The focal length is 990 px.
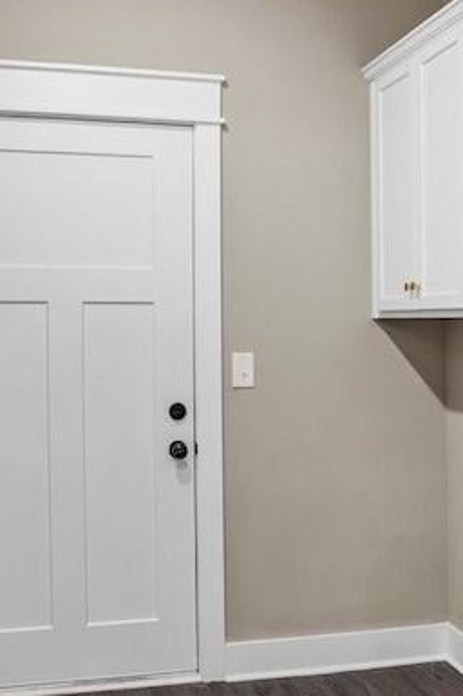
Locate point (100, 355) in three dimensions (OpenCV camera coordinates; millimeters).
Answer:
(-463, 21, 3612)

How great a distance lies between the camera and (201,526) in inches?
145

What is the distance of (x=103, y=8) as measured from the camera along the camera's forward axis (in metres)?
3.58

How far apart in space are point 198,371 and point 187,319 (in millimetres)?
197

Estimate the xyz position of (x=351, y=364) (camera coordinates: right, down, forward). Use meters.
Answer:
(0.47, 0.06, 3.80)

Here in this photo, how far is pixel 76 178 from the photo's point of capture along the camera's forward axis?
11.7 feet

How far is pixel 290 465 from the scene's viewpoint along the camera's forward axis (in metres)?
3.77

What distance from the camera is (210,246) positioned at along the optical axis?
144 inches

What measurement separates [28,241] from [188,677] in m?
1.68

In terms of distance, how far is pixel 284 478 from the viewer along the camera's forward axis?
3.77 metres

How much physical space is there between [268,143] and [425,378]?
1.11 m

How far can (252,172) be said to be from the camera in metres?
3.70

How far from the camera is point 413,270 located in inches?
134

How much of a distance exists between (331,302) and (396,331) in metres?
0.29

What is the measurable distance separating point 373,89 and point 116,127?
988 millimetres

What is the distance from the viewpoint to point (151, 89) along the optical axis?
3.59 metres

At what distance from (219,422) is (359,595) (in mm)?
878

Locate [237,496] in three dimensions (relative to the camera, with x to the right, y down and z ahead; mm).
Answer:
(30, 548, 3729)
